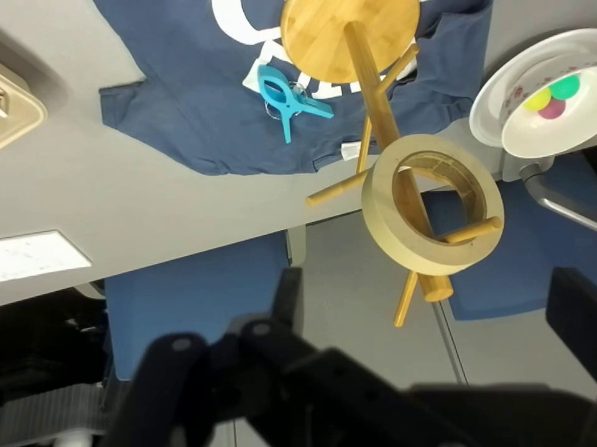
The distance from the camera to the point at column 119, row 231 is 33.7 in.
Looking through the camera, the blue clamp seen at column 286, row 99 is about 23.4 in away.
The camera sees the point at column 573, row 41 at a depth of 22.3 in.
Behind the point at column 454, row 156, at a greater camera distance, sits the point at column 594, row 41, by 8.3 in.
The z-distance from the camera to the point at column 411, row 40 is 21.5 in.
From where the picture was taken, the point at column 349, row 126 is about 26.5 in away.
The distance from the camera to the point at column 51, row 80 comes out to 22.2 in.
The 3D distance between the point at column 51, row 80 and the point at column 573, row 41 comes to 25.6 in.
